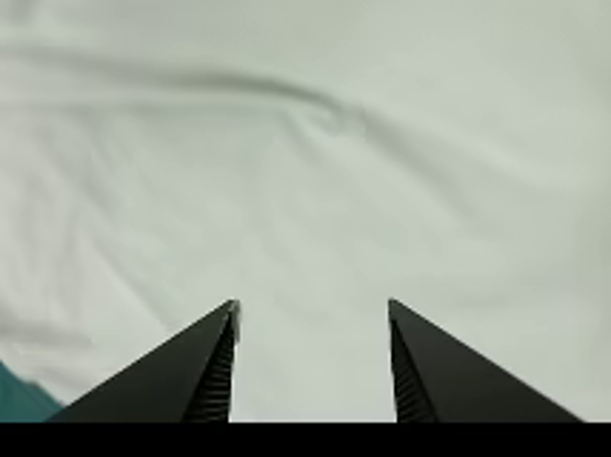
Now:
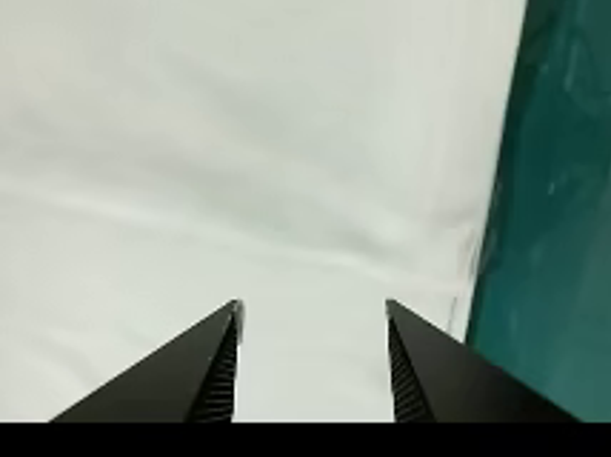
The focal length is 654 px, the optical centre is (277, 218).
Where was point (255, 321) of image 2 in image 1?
[366, 399]
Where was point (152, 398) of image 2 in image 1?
on the gripper
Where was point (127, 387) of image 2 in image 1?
on the gripper
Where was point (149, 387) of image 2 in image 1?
on the gripper
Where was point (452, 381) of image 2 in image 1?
on the gripper
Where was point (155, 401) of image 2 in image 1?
on the gripper
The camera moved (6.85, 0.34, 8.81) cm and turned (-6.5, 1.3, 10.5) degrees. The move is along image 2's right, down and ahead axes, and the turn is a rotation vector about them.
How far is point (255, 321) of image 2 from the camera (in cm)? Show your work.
Same point in image 1: (366, 399)
Lens distortion: small
Corrected for the turn = (366, 399) rotated by (6.5, -1.3, -10.5) degrees = (373, 304)
Parallax in x = 373 − 255 = 118 px
Pixels from centre = 373 − 277 = 96 px
Depth = (focal length × move right − pixels from centre × move ahead) ÷ parallax = (654 × 6.85 − 96 × 8.81) ÷ 118 = (4479.9 − 845.76) ÷ 118 = 3634.14 ÷ 118 = 30.8 cm
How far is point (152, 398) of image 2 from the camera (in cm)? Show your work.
Same point in image 1: it moves with the camera, so can't triangulate
Depth ≈ 13.6 cm
